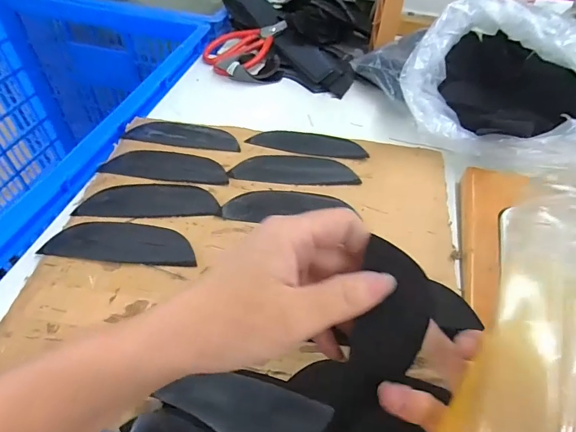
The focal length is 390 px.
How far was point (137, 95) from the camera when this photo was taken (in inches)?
20.67

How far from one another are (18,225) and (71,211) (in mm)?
49

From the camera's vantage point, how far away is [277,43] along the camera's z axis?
0.623 metres

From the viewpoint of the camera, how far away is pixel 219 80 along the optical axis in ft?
1.935

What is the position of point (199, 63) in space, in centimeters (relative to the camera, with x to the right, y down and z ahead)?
(-14.1, -24.4, 61.9)

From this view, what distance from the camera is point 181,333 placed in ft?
0.551

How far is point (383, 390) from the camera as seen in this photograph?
18.9 cm

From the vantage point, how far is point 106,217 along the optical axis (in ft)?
1.323

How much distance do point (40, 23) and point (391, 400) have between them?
930 mm

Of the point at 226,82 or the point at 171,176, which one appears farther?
the point at 226,82

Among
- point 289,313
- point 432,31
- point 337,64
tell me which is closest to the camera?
point 289,313

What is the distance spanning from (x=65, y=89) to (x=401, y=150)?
78.1 cm

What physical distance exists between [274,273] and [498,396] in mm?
113

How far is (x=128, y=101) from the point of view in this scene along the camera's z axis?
512 mm

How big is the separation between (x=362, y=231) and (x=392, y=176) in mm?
280

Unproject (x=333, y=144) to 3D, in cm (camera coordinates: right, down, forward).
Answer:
(5.7, -9.1, 49.2)

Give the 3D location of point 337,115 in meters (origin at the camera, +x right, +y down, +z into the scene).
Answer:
(0.069, -0.141, 0.546)

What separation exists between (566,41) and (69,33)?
2.776 feet

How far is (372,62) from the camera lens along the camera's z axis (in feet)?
1.835

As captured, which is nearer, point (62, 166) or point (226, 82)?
point (62, 166)

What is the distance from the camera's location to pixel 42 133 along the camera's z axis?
927mm

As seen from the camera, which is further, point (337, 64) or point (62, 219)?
point (337, 64)

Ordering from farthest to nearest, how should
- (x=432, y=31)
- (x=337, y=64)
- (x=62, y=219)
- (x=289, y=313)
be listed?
(x=337, y=64) → (x=432, y=31) → (x=62, y=219) → (x=289, y=313)
